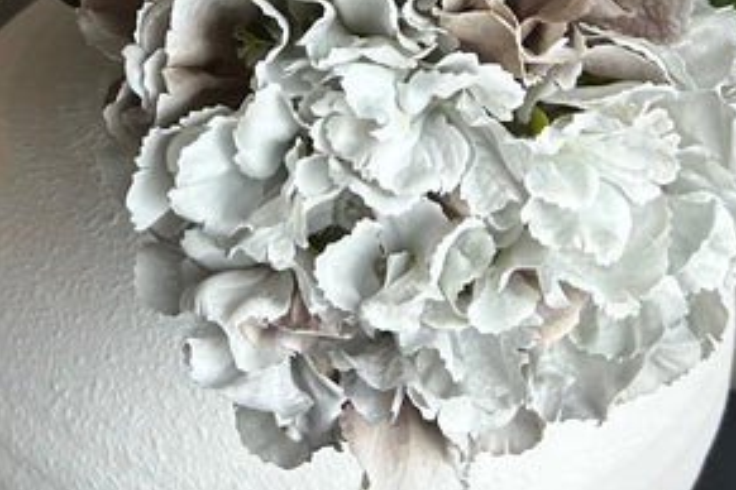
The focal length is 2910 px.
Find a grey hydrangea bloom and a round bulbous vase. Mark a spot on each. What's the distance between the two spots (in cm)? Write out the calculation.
Grey hydrangea bloom: at (438, 162), depth ~ 69.5 cm
Round bulbous vase: at (178, 455), depth ~ 83.8 cm
Gap in the image plane ~ 11.7 cm
Depth gap = 83.8 - 69.5 = 14.3 cm
Total distance = sqrt(gap in the image plane**2 + depth gap**2) = sqrt(11.7**2 + 14.3**2) = 18.5 cm
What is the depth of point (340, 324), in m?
0.716
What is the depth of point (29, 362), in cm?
85.6
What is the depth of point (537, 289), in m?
0.706
